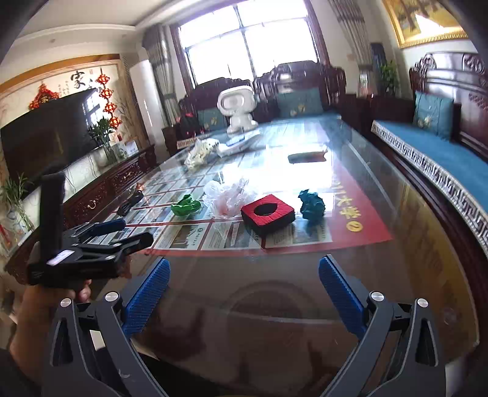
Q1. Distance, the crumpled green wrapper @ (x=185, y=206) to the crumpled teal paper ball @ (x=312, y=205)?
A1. 23.7 cm

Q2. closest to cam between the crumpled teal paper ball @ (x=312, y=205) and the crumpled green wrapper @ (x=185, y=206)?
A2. The crumpled teal paper ball

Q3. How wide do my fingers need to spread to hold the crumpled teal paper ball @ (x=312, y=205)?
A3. 4.0 cm

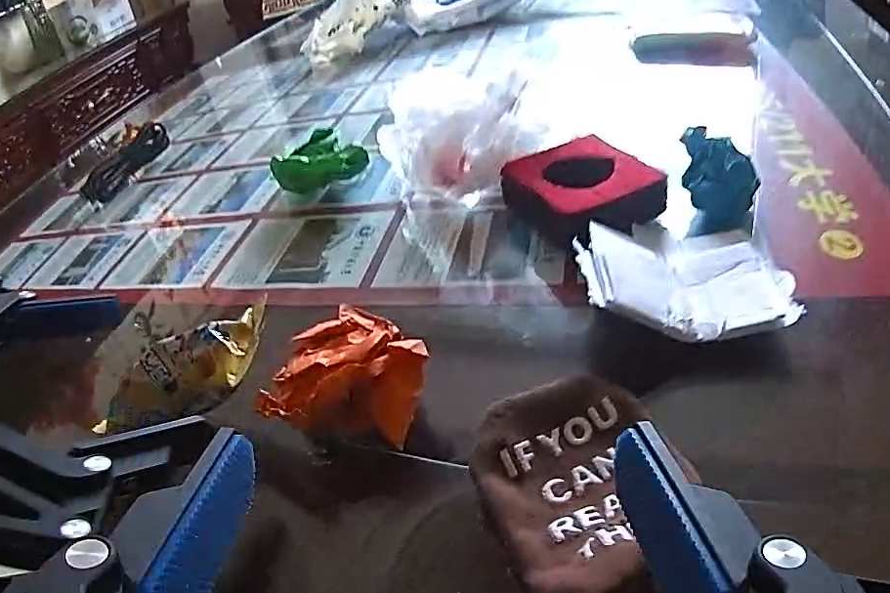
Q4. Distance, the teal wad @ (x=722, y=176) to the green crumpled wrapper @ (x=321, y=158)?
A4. 23.8 cm

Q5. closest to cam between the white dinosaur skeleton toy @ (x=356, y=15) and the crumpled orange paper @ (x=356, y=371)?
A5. The crumpled orange paper

